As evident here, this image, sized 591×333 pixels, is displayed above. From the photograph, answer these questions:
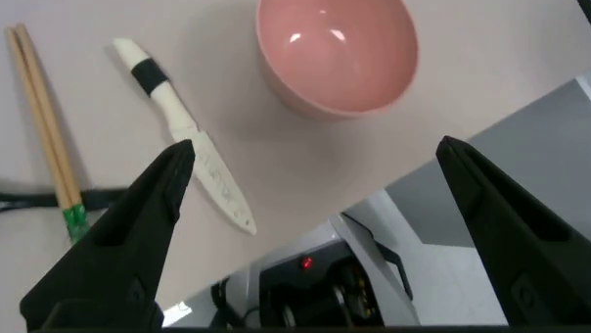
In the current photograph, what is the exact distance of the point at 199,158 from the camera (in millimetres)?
287

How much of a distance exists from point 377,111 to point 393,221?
0.94 meters

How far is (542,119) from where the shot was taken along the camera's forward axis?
0.56 m

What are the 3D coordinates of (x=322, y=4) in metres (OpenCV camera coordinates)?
(0.027, -0.164, 0.324)

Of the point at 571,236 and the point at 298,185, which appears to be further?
the point at 298,185

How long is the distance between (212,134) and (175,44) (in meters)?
0.10

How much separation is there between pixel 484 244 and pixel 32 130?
1.075ft

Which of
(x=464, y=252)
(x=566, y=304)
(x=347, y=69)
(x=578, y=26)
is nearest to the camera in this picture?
(x=566, y=304)

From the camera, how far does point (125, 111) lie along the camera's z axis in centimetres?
28.8

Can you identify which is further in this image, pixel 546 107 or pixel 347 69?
pixel 546 107

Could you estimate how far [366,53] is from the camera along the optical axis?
33.0 centimetres

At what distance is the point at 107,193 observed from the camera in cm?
26.2

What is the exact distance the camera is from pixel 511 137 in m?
0.63

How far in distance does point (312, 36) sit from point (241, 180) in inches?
6.82

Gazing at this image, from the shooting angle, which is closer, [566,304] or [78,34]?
[566,304]

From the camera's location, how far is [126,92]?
291 millimetres

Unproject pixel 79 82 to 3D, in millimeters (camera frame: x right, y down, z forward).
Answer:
(-191, -74, 282)

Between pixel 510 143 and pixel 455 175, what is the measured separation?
64.5 centimetres

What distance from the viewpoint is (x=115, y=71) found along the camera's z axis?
0.29 meters

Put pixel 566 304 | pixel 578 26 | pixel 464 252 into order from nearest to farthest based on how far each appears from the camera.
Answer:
1. pixel 566 304
2. pixel 578 26
3. pixel 464 252

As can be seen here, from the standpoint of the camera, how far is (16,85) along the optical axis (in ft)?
0.88

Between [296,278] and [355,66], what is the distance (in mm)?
677

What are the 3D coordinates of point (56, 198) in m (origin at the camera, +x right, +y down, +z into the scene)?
(-0.185, 0.025, 0.246)
